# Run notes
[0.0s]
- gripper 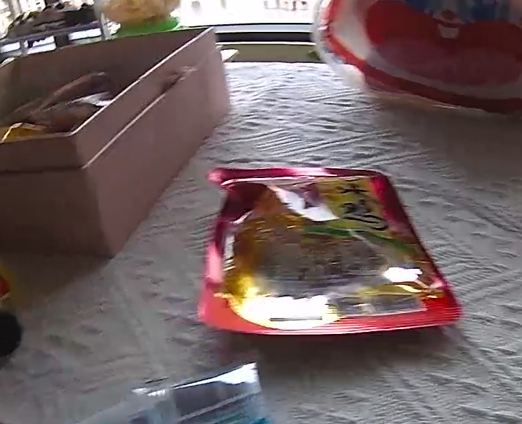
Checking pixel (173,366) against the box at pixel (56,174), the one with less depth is pixel (173,366).
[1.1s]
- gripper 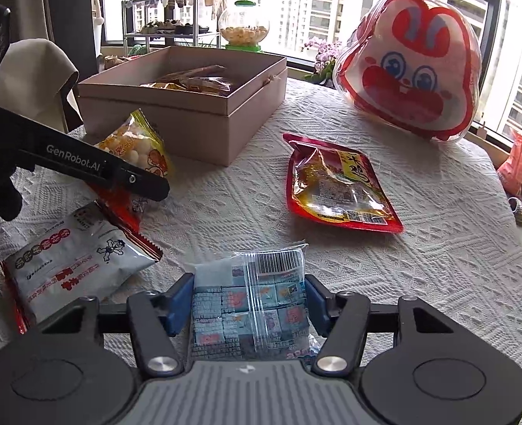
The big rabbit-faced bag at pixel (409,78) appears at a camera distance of 32 cm.
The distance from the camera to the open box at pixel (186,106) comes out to 23 cm.
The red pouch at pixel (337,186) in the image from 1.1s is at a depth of 23 cm.
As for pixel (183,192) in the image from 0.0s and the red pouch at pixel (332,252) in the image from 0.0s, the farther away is pixel (183,192) in the image from 0.0s.
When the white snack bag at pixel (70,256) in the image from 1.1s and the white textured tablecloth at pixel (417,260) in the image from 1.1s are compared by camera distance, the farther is the white textured tablecloth.
